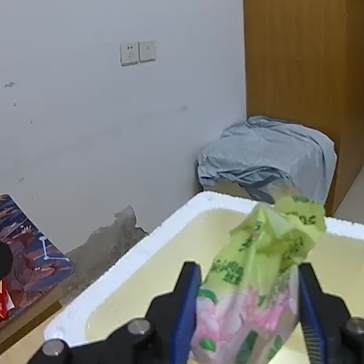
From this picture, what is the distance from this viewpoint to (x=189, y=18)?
4.018 feet

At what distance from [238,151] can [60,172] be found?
81.7 centimetres

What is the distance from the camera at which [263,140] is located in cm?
144.4

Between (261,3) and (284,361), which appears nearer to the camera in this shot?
(284,361)

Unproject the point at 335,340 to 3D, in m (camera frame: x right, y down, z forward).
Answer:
(0.039, 0.042, 0.063)

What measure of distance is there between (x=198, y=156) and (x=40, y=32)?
3.207 ft

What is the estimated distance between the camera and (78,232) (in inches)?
43.07

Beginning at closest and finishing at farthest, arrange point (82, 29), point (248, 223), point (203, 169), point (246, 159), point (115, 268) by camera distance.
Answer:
point (248, 223) → point (115, 268) → point (82, 29) → point (246, 159) → point (203, 169)

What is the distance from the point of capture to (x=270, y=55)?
4.866 ft

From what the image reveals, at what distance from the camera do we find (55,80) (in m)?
0.891

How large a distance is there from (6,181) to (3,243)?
0.873 m

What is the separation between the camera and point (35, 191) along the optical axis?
3.060 feet

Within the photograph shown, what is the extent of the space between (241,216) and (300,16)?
1466 millimetres

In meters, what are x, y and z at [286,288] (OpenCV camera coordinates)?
(0.036, 0.038, 0.095)

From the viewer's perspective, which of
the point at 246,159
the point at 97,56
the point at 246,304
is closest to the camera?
the point at 246,304

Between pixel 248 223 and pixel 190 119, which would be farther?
pixel 190 119

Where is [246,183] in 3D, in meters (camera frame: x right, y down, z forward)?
(0.282, 0.007, 1.289)

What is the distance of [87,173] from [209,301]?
3.439 feet

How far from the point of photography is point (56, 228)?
3.335ft

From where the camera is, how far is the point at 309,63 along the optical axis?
1.347m

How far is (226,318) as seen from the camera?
0.090 metres

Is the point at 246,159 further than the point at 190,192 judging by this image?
No

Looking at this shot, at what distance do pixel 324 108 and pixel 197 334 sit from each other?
1552mm
